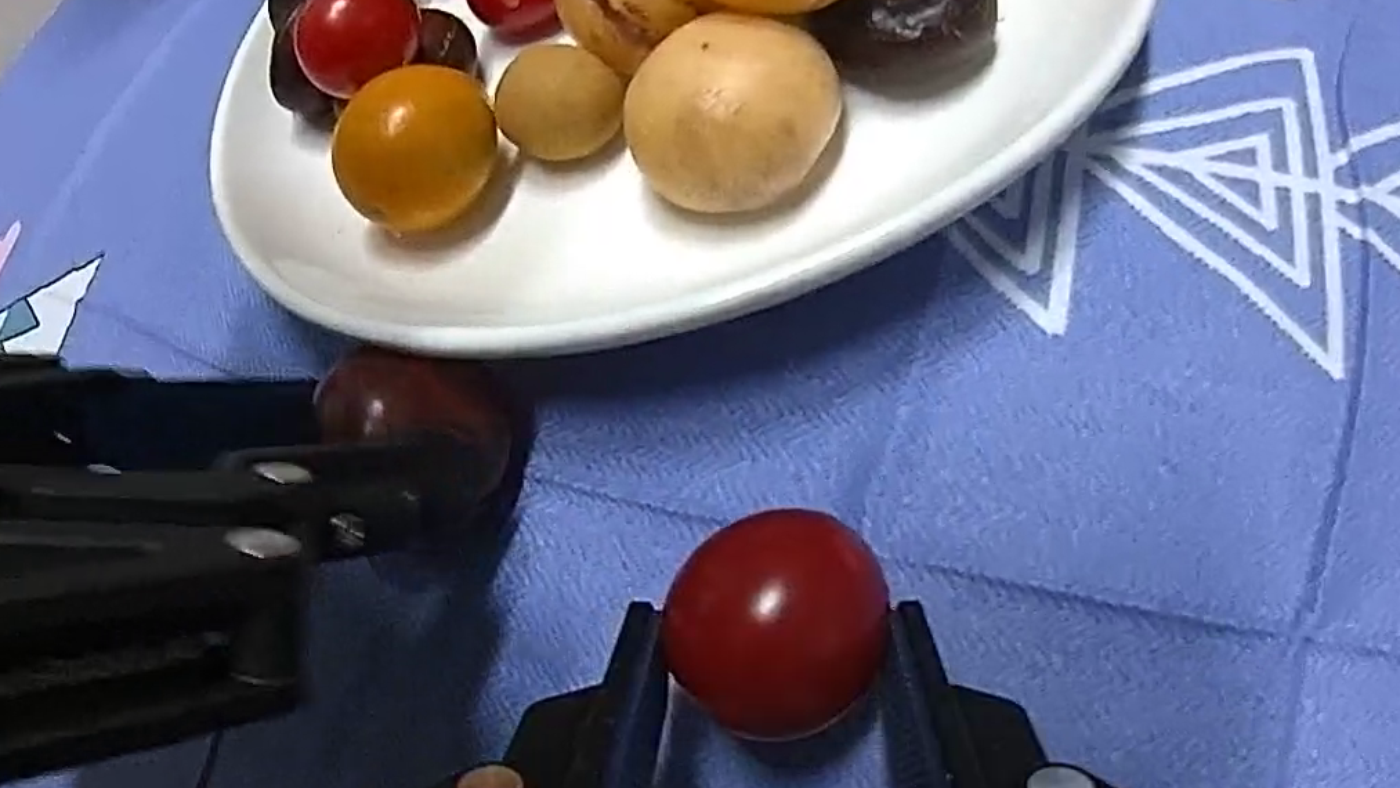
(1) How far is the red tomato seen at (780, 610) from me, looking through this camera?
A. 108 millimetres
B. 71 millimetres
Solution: A
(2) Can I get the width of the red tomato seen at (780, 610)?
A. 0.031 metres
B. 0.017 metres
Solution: A
